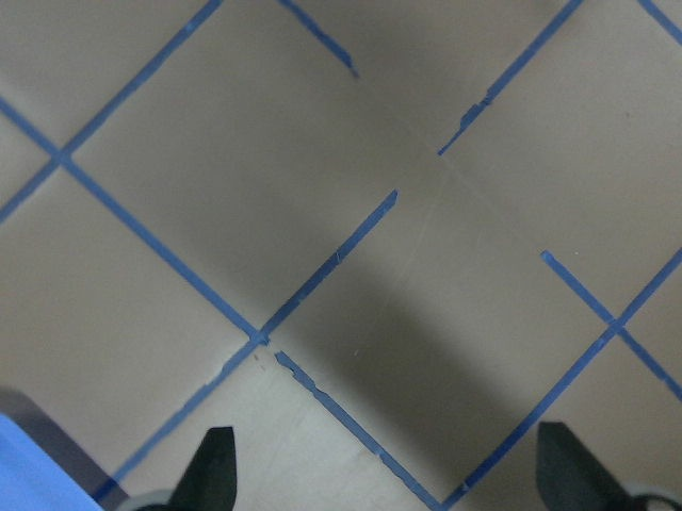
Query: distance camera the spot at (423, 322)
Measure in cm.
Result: approximately 45.7 centimetres
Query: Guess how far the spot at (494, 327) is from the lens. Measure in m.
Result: approximately 0.464 metres
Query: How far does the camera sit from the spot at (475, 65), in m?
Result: approximately 0.452 metres
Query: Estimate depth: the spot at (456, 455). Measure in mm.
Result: approximately 465 millimetres
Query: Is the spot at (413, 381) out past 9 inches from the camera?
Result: yes
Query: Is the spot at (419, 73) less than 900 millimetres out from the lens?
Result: yes
